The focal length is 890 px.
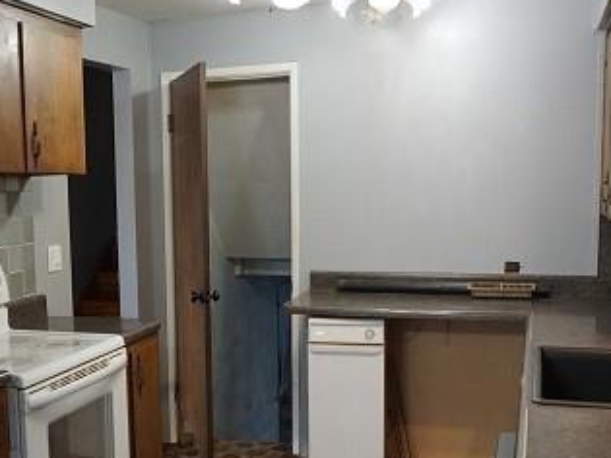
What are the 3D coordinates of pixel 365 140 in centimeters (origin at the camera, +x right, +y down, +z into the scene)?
(28, -42, 444)

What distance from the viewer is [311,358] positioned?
3.97 meters

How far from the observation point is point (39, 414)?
2447 mm

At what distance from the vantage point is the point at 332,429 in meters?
3.96

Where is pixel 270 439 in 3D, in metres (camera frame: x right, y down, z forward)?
(-0.21, 1.29, 5.39)

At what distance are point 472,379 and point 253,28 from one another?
2031 millimetres

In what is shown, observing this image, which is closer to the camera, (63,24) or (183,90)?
(63,24)

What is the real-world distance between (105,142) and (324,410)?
252 cm

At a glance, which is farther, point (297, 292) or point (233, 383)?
point (233, 383)

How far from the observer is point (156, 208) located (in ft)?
15.5

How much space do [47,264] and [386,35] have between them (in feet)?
6.30

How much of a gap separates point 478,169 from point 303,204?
2.78 ft

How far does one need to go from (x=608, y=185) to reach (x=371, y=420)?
4.45ft

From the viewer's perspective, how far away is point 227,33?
4.61 meters

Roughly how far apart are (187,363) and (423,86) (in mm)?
1786

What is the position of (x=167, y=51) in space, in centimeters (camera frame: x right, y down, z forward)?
(-72, -92, 472)

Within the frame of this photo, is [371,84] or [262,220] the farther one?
[262,220]

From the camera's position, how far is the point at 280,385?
18.1 ft

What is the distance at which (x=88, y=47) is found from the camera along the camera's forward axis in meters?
4.16

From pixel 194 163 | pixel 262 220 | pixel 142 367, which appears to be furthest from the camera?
pixel 262 220

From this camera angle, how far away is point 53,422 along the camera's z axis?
2.53 meters

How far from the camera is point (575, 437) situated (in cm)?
193

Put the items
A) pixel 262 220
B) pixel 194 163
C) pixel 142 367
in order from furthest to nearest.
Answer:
pixel 262 220 > pixel 194 163 > pixel 142 367
